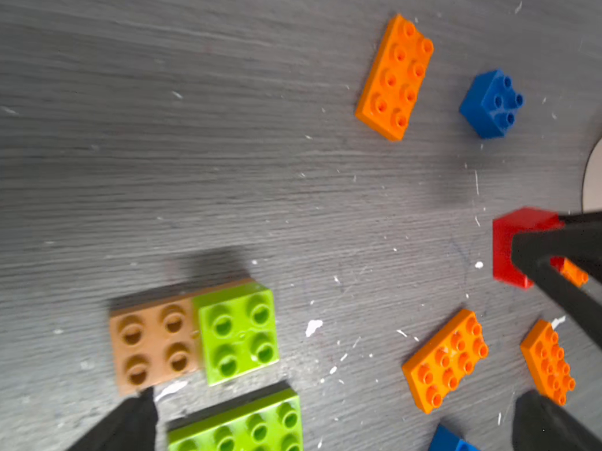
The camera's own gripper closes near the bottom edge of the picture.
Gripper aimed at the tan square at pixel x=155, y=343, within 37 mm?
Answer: No.
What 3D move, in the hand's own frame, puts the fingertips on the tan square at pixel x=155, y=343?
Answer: 74 mm to the left, 37 mm down, 60 mm forward.
